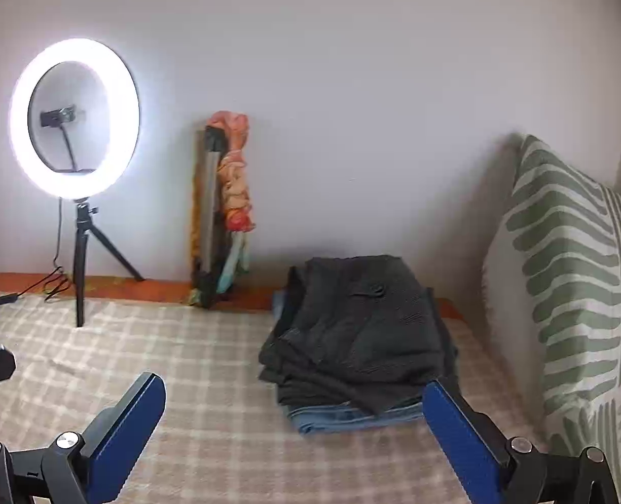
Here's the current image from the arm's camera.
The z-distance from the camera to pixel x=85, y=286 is 498 mm.
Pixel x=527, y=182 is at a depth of 483 mm.
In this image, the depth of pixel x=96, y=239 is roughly 498 mm.
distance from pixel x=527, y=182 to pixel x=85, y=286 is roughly 874 mm
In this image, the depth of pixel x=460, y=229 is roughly 592 mm.
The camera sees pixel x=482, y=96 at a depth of 473 mm.
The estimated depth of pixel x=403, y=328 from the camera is 356 mm.
